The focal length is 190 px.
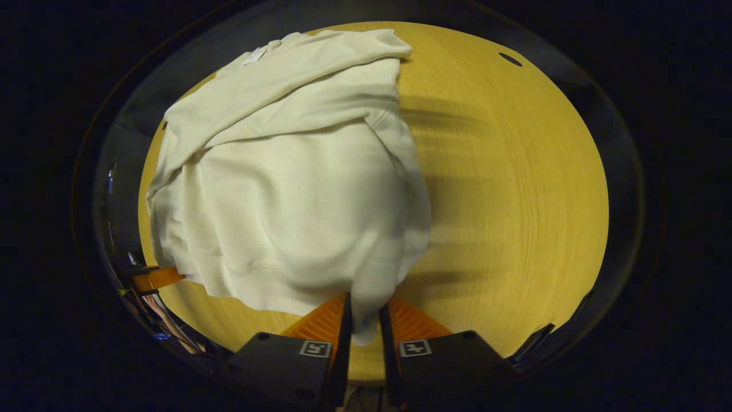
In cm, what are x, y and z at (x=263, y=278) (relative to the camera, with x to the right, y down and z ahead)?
(-9.1, 6.7, 13.1)

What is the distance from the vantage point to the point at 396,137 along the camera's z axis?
13.1cm

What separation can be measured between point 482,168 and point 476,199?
34mm

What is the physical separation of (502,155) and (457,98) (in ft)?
0.273

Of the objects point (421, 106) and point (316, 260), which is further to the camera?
point (421, 106)

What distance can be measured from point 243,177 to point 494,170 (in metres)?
0.226

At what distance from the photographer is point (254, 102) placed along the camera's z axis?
13.1 centimetres

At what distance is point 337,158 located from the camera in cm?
13.3

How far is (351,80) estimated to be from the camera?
13.5 cm

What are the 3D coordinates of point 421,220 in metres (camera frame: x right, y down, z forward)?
(0.039, 0.007, 0.129)

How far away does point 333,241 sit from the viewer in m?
0.125

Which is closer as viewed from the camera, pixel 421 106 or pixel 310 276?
pixel 310 276

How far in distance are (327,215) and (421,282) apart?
97mm

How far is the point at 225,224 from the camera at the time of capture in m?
0.128

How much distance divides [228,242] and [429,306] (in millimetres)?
189

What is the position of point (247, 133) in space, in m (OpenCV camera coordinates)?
(-0.116, -0.085, 0.135)

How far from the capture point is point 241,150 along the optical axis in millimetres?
137

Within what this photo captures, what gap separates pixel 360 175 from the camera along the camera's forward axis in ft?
0.421

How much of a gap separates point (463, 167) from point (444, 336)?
14.1 cm

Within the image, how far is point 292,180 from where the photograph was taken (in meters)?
0.131
